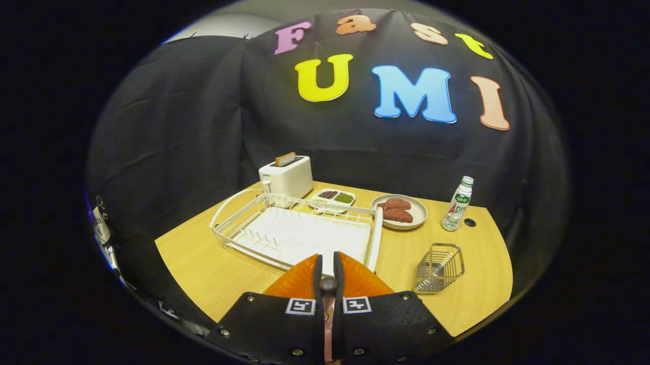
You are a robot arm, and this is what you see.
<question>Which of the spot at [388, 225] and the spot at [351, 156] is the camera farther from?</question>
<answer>The spot at [351, 156]</answer>
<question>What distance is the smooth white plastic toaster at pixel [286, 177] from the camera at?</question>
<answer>572 mm</answer>
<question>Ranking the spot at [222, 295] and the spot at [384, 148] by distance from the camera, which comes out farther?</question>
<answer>The spot at [384, 148]</answer>
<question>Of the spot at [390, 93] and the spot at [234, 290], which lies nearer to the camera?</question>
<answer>The spot at [234, 290]</answer>
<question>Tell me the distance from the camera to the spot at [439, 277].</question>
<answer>198 mm</answer>
